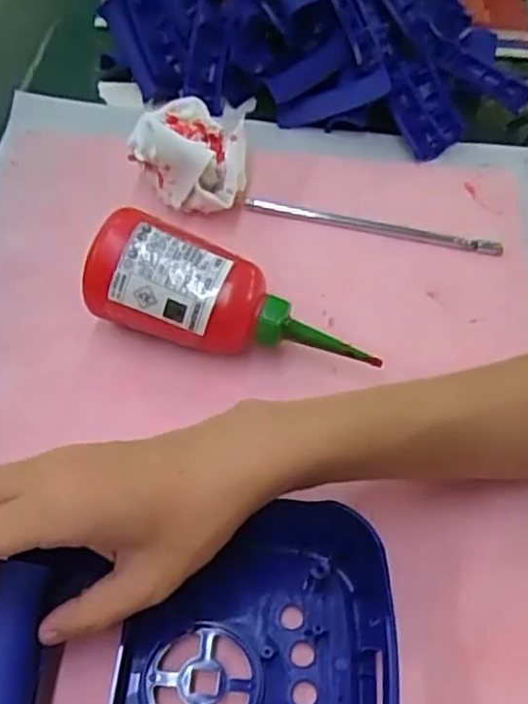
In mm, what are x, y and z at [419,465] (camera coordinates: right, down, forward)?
(76, 57, 329)

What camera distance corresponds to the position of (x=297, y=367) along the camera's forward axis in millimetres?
414

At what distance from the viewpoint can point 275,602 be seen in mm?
330

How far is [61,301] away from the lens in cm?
43.8

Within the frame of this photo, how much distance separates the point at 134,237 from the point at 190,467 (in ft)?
0.513

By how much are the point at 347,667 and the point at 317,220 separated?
0.302m

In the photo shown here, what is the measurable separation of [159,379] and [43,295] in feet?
0.320

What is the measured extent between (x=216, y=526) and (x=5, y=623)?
99mm

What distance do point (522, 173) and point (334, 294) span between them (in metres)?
0.197

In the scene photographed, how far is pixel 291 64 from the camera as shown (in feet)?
1.807

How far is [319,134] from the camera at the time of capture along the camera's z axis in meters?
0.545

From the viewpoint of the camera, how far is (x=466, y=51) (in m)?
0.593

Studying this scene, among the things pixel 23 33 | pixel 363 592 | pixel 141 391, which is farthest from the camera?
pixel 23 33

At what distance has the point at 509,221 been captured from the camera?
51.4 cm

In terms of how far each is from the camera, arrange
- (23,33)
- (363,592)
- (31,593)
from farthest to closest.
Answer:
(23,33) > (363,592) > (31,593)

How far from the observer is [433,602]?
0.340 metres

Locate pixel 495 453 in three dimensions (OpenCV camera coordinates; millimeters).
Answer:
(115, 52, 337)

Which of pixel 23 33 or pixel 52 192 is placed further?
pixel 23 33

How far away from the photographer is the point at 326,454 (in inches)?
11.92

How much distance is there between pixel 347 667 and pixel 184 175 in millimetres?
312

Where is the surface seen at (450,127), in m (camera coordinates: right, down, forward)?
(0.141, -0.165, 0.548)

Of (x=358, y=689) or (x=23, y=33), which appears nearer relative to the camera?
(x=358, y=689)

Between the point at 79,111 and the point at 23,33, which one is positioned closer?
the point at 79,111
